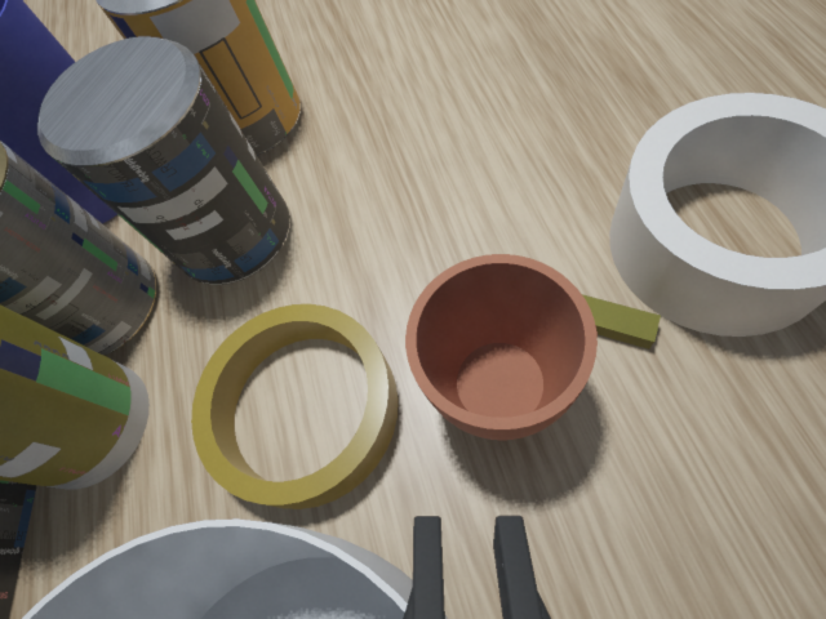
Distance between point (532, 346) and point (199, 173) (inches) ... 6.7 inches
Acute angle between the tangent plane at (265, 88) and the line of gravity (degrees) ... 0 degrees
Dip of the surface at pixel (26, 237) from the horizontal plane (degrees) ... 90 degrees
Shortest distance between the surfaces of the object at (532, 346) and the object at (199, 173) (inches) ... 4.4 inches
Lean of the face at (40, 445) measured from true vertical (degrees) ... 0 degrees
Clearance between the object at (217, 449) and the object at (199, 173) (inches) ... 1.6 inches
